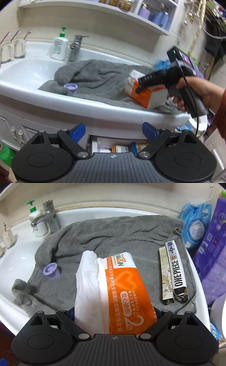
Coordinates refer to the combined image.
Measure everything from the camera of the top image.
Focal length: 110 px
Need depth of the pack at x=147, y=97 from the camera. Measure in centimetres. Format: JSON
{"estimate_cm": 31.5}
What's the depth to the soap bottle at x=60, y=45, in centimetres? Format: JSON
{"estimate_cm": 46.6}
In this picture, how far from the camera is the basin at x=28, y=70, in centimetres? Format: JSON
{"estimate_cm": 40.8}
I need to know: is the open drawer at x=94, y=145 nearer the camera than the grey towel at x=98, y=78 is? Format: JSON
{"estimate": true}
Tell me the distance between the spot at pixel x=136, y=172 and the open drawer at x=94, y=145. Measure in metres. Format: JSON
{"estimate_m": 0.340}
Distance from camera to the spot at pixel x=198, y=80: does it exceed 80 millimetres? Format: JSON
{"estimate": true}
